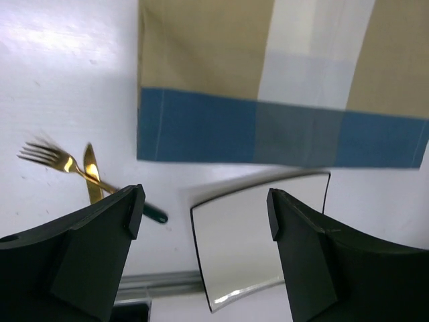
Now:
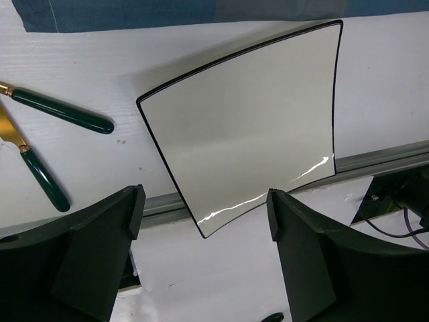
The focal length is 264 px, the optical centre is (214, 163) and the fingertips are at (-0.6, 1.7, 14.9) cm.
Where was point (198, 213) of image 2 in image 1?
[211, 289]
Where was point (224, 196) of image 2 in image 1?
[233, 278]
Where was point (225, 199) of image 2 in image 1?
[233, 281]
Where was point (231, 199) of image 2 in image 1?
[238, 282]
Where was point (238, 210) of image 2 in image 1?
[242, 293]
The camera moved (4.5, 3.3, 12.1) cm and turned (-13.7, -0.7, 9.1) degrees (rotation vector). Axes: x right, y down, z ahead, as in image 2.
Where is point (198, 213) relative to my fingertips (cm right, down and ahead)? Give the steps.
Match in image 1: (211, 289)
Lens distortion: small
Corrected for the turn = (211, 289) rotated by (13.7, 0.7, -9.1) degrees = (228, 217)
Shift in x = 228 - 198 = 30 px
Pixels from centre = 228 - 214 = 14 px
Depth = (focal length × move right - pixels from centre × move ahead) / shift = (264 × 4.5 - 14 × 12.1) / 30 = (1188 - 169.4) / 30 = 1018.6 / 30 = 34.0 cm
Right of the camera = (x - centre x) × depth / focal length = (198 - 214) × 34.0 / 264 = -2.1 cm
Down from the camera = (y - centre y) × depth / focal length = (213 - 163) × 34.0 / 264 = 6.4 cm
Offset = (right, down, depth) - fingertips = (-2.1, 6.4, 34.0) - (-0.6, 1.7, 14.9) = (-1.5, 4.7, 19.1) cm
Would the fingertips close on that exact spot? no
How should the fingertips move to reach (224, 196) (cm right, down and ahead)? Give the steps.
Match in image 1: (233, 278)
Lens distortion: small
Corrected for the turn = (233, 278) rotated by (13.7, 0.7, -9.1) degrees = (247, 205)
Shift in x = 247 - 224 = 23 px
Pixels from centre = 247 - 214 = 33 px
Depth = (focal length × move right - pixels from centre × move ahead) / shift = (264 × 4.5 - 33 × 12.1) / 23 = (1188 - 399.3) / 23 = 788.7 / 23 = 34.3 cm
Right of the camera = (x - centre x) × depth / focal length = (224 - 214) × 34.3 / 264 = 1.3 cm
Down from the camera = (y - centre y) × depth / focal length = (196 - 163) × 34.3 / 264 = 4.3 cm
Offset = (right, down, depth) - fingertips = (1.3, 4.3, 34.3) - (-0.6, 1.7, 14.9) = (1.9, 2.6, 19.4) cm
Would the fingertips close on that exact spot? no
